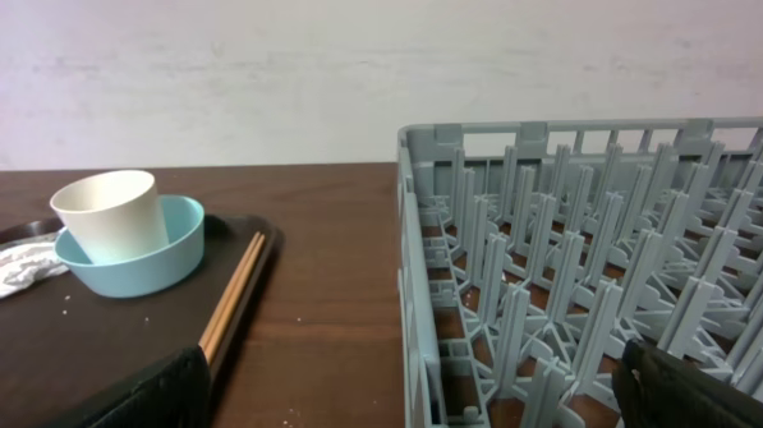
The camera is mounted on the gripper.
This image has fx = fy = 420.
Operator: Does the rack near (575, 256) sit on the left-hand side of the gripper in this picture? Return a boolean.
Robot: False
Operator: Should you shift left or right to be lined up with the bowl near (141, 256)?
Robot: Left.
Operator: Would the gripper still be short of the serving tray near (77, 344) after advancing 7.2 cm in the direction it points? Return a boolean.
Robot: True
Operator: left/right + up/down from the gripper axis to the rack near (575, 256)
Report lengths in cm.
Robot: 11.3 cm right, 6.1 cm down.
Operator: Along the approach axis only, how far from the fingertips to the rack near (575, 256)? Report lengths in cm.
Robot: 17.3 cm.
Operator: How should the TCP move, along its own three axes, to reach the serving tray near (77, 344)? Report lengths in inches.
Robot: 9.9 in left, 5.5 in down, 6.9 in forward.
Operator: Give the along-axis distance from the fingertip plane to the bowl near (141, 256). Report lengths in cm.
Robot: 22.3 cm.
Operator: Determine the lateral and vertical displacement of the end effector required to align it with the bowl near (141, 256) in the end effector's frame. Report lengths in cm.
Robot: 21.7 cm left, 8.9 cm down.
